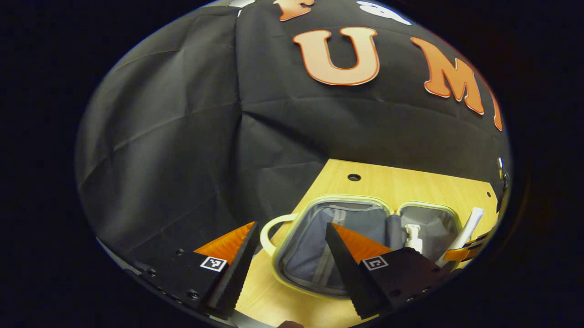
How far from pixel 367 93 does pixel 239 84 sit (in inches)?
23.65

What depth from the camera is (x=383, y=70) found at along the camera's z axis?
12.80 inches

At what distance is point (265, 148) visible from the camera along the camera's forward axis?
0.758 m

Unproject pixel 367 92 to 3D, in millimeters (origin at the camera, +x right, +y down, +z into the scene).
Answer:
(282, -312, 423)

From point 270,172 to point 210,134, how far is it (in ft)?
1.304

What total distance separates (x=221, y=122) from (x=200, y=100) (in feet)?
0.546

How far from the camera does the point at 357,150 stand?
24.66 inches

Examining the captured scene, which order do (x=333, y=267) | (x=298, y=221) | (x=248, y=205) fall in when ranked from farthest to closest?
1. (x=248, y=205)
2. (x=298, y=221)
3. (x=333, y=267)

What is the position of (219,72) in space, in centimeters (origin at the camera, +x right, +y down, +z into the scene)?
(-35.7, -52.8, 51.2)

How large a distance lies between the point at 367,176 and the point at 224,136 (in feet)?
2.324

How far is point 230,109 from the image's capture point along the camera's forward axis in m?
0.645

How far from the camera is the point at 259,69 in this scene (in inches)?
20.43

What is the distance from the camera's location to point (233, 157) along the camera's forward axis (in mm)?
735

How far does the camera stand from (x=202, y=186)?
24.15 inches

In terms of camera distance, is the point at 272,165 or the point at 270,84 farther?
the point at 272,165

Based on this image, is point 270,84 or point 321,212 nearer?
point 321,212

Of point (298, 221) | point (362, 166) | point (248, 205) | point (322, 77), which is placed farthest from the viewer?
point (248, 205)

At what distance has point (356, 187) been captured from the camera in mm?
517

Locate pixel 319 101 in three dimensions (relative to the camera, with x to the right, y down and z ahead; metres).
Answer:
(0.114, -0.301, 0.542)

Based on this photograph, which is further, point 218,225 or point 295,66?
point 218,225

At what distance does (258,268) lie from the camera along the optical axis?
248mm

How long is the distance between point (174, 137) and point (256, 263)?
0.607 metres

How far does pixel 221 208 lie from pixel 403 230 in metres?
0.834
